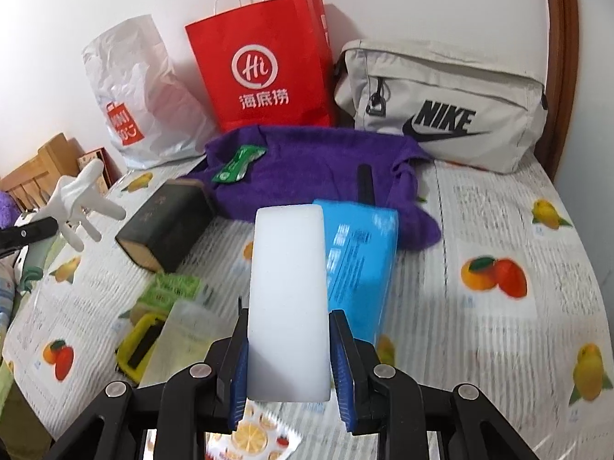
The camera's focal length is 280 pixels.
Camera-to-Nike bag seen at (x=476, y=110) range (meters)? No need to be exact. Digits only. 0.32
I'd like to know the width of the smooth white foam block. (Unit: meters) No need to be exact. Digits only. 0.03
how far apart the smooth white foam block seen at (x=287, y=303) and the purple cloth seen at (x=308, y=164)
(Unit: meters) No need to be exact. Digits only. 0.36
